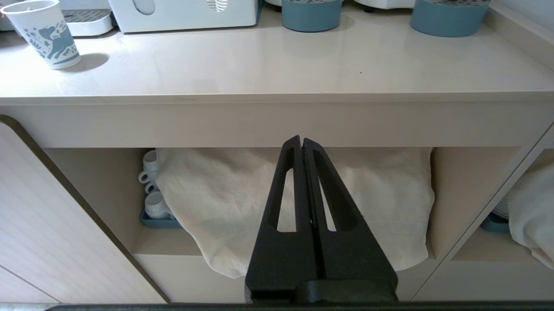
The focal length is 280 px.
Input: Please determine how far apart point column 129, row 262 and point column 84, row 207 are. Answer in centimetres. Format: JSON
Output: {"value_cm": 23.0}
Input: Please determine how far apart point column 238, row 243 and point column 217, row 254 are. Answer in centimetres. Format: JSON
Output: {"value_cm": 5.8}
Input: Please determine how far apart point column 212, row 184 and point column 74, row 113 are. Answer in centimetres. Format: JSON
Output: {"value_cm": 34.5}
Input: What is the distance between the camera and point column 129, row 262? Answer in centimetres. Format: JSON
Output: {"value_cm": 74.6}
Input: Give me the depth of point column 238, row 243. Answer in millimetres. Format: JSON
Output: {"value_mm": 747}
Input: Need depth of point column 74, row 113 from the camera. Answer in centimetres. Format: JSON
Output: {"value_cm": 43.1}
